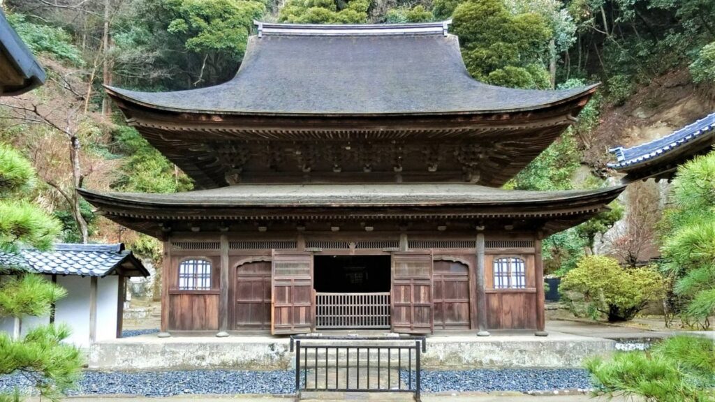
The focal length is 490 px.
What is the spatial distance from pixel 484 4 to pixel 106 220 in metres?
20.9

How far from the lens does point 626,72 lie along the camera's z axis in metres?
29.1

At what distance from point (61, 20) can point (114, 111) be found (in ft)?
20.1

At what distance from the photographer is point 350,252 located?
11461 millimetres

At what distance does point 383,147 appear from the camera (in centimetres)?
1213

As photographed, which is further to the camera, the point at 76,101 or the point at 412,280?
the point at 76,101

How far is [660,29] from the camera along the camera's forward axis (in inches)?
1141

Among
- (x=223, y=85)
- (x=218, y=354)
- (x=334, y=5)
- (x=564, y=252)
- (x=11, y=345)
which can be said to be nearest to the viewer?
(x=11, y=345)

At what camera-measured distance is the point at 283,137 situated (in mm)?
11492

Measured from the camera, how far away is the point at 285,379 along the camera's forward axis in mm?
9117

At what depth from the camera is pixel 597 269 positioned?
14477 millimetres

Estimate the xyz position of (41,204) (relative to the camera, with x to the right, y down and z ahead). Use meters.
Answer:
(-11.93, 0.12, 18.41)

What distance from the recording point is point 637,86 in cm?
2841

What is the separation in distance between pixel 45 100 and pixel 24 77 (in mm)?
19354

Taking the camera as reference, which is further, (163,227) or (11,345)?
(163,227)

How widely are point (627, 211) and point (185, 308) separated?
845 inches

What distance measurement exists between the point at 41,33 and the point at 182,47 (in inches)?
362

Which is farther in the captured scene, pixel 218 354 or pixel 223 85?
pixel 223 85

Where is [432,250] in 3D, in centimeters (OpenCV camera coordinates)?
(176, 115, 1140)

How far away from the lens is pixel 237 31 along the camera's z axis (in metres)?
29.8

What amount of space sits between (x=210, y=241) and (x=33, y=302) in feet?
25.4

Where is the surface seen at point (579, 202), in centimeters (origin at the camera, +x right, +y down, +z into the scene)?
(472, 2, 1034)

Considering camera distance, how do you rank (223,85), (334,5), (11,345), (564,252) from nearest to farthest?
(11,345) < (223,85) < (564,252) < (334,5)
